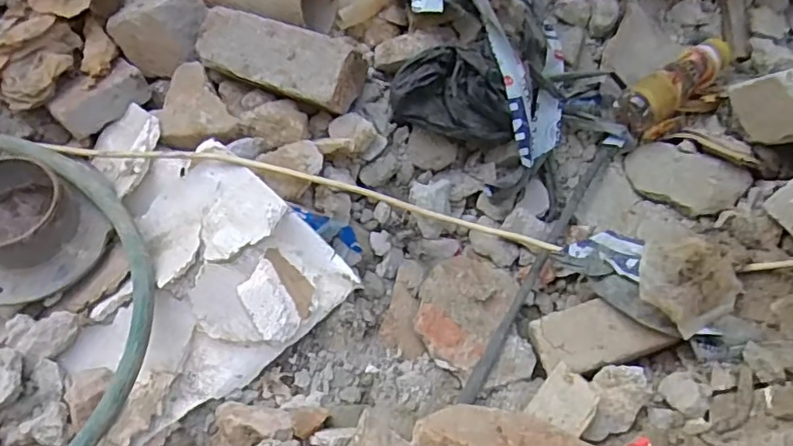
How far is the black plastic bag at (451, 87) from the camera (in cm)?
67.5
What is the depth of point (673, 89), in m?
0.65
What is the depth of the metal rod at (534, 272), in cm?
64.6
